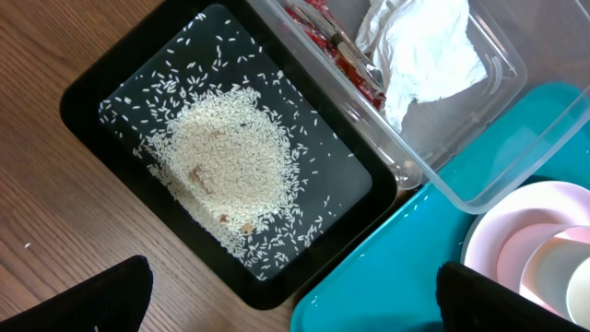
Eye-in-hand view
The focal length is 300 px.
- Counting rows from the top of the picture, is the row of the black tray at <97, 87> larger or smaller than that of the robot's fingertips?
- smaller
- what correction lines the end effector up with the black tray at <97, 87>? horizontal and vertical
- left by 0.185 m; up by 0.017 m
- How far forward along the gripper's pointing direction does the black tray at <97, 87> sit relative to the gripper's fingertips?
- 0.210 m
